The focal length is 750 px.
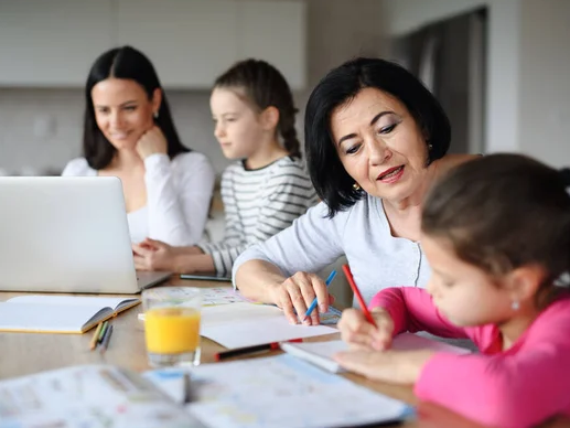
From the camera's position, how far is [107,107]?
2.42 metres

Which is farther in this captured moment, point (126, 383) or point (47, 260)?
point (47, 260)

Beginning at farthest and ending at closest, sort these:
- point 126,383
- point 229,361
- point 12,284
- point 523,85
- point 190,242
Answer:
point 523,85
point 190,242
point 12,284
point 229,361
point 126,383

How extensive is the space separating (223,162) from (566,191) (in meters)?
4.05

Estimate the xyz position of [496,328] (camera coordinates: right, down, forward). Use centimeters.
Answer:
(29, 16, 105)

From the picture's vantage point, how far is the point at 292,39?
182 inches

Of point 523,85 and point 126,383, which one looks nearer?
point 126,383

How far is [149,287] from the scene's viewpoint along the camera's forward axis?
1.66 meters

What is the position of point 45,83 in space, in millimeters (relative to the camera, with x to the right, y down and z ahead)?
(-1390, -759, 4366)

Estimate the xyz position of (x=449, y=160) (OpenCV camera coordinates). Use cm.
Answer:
(34, -11, 159)

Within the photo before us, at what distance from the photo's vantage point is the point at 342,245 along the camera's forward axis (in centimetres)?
167

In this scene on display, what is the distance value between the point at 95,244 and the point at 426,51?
383 cm

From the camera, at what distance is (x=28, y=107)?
15.4 ft

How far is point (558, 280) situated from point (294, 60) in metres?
3.84

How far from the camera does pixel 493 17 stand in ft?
14.1

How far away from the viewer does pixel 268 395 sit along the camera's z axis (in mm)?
844

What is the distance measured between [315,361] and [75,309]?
57 cm

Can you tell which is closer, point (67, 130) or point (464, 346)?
point (464, 346)

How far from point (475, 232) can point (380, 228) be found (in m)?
0.69

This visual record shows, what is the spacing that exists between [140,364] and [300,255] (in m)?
0.67

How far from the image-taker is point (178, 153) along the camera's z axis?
8.42 ft

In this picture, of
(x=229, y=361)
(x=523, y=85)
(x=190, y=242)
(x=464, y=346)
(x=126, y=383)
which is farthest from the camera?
(x=523, y=85)

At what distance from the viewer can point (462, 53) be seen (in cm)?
452
